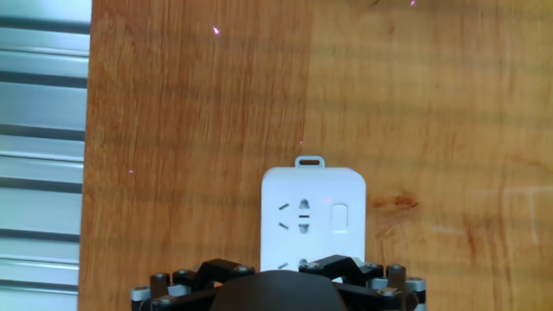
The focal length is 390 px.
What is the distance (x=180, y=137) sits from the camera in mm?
297

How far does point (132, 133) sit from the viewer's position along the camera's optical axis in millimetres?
297

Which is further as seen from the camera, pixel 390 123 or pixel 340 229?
pixel 390 123

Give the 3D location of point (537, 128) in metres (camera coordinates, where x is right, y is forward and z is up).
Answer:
(0.198, 0.301, 0.025)

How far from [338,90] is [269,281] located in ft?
0.655

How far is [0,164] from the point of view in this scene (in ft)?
0.978

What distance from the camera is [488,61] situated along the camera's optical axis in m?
0.298

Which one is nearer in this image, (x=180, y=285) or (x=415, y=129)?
(x=180, y=285)

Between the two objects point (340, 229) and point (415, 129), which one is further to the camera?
point (415, 129)

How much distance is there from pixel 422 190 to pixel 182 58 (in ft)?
0.685

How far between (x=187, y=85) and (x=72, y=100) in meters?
0.088

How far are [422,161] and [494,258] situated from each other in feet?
0.312

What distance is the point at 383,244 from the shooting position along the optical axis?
0.304 meters

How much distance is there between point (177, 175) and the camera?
0.981 ft

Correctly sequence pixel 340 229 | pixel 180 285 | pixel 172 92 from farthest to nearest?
pixel 172 92 → pixel 340 229 → pixel 180 285

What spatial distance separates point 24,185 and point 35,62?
0.094 m

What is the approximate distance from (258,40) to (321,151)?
97mm

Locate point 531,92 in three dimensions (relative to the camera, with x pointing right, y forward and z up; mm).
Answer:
(193, 300, 53)

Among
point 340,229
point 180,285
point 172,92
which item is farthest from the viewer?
point 172,92

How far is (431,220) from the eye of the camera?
0.304m

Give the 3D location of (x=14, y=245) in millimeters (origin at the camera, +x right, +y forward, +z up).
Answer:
(-205, 302, -66)

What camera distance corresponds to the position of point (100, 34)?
0.292m

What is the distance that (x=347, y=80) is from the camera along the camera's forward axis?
0.297 m
